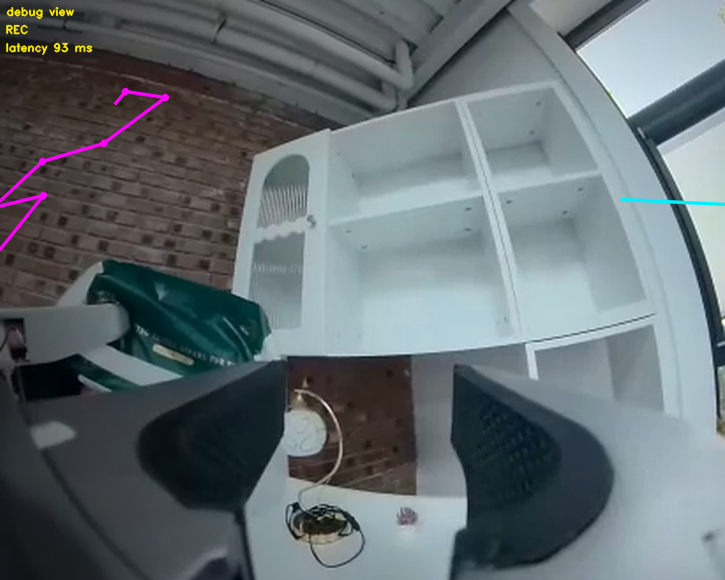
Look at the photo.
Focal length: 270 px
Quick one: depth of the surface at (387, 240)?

approx. 75.7cm

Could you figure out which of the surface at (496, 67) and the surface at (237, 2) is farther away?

the surface at (496, 67)

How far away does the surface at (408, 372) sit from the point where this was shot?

approx. 125.7cm

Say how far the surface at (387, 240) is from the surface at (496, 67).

approx. 98.9cm

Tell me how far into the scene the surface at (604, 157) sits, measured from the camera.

approx. 55.1cm

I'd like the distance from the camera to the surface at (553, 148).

approx. 61.1cm

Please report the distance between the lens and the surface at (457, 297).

approx. 72.8cm

